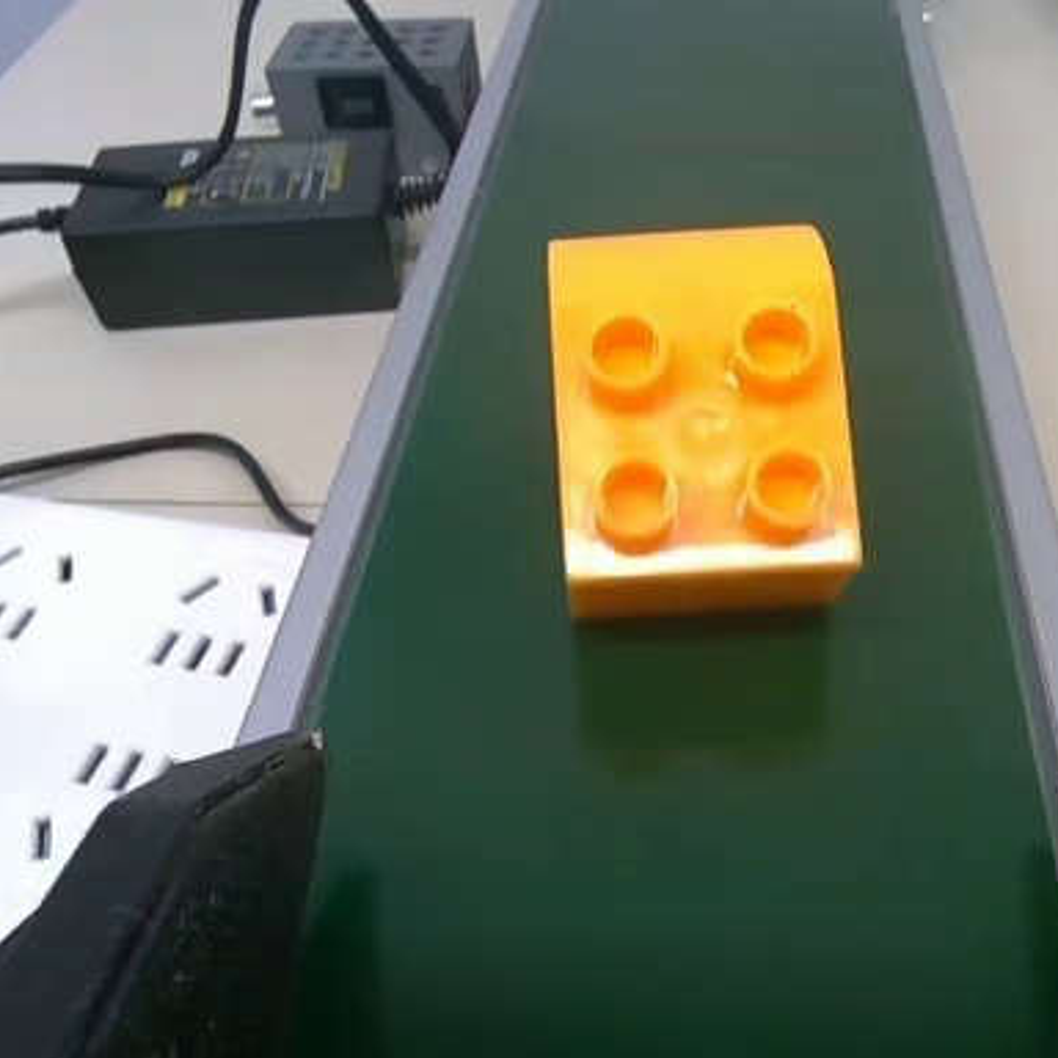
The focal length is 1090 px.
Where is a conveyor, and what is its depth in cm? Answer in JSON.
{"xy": [698, 907], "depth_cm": 10.5}
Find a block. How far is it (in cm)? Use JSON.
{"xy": [703, 420], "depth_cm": 11.6}
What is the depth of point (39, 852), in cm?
16.6
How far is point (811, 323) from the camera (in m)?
0.115
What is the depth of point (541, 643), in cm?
12.7
